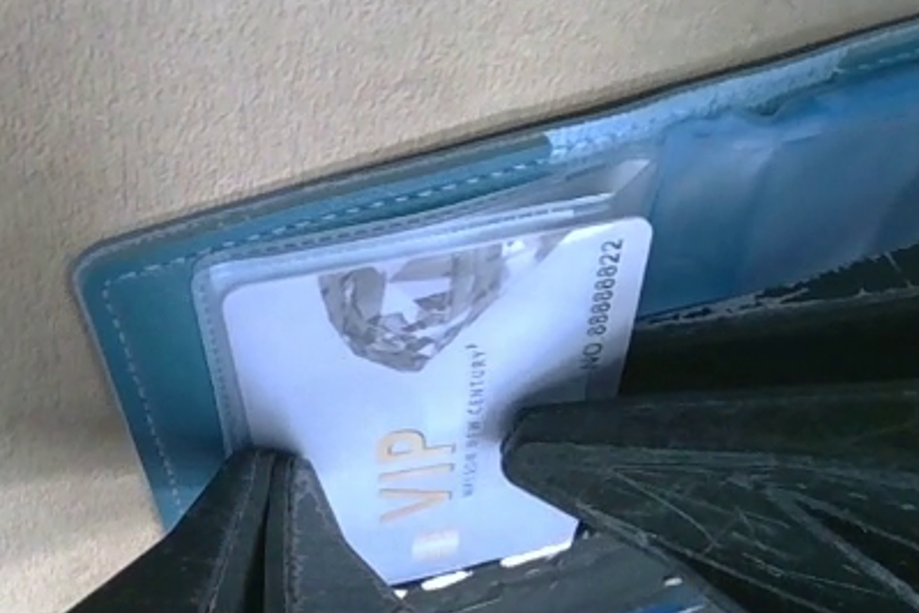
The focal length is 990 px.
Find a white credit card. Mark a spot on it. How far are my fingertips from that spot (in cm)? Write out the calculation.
Where the fingertips would meet: at (270, 471), depth: about 14.8 cm
White credit card: at (392, 351), depth: about 13.2 cm
Forward = object depth - fingertip depth = 13.2 - 14.8 = -1.6 cm
Right of the fingertips: about 1.7 cm
Down from the fingertips: about -1.9 cm
Distance = sqrt(forward^2 + right^2 + down^2) = sqrt((-1.6)^2 + 1.7^2 + (-1.9)^2) = 3.0 cm
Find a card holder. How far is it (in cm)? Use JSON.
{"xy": [834, 150], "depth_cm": 13.5}
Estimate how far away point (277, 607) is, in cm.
8.7
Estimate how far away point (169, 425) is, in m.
0.134
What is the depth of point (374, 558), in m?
0.168
